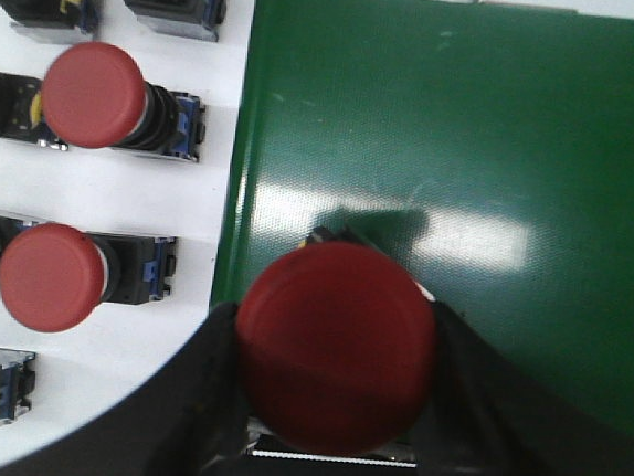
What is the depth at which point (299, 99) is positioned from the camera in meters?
0.186

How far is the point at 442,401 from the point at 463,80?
0.118 metres

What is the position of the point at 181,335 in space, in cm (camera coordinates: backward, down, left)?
(-26.4, 4.6, 6.5)

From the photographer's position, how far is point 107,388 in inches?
10.56

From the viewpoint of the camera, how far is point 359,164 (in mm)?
183

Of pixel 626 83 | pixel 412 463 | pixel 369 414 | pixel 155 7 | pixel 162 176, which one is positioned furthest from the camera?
pixel 162 176

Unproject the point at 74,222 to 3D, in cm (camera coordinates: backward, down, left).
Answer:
(-27.0, -0.8, 11.9)

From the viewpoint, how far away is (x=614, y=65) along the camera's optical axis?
0.174m

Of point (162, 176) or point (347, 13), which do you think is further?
point (162, 176)

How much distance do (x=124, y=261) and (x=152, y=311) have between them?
0.048 meters

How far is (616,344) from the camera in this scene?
0.569 ft

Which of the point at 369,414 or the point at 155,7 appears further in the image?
the point at 155,7

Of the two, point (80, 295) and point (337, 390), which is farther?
point (80, 295)

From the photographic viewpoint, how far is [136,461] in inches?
2.44

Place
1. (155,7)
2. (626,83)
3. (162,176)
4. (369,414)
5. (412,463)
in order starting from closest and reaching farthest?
(369,414)
(626,83)
(412,463)
(155,7)
(162,176)

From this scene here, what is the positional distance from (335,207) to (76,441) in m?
0.126

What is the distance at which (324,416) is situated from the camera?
0.099 metres

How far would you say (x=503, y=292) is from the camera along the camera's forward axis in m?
0.178

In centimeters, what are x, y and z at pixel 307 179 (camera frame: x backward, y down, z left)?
(-18.5, -2.0, 0.3)

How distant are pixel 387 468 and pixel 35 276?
0.141 metres

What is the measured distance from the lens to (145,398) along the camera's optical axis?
80 millimetres

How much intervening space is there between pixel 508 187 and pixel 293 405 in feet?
0.372

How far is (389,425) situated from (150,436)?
0.047 m
